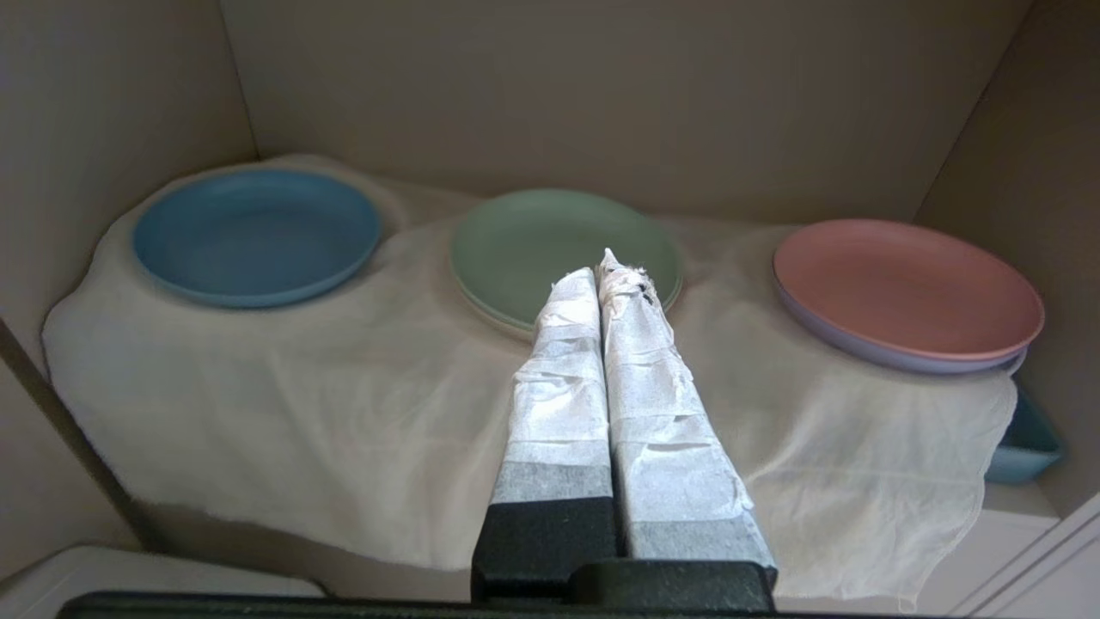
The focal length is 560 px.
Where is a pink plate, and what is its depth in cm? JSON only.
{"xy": [907, 288], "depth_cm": 47.9}
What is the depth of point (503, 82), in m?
0.583
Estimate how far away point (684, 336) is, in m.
0.427
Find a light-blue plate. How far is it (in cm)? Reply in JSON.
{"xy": [257, 235], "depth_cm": 49.3}
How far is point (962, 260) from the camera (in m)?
0.486
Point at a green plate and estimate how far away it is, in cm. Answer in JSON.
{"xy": [550, 246], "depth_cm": 50.4}
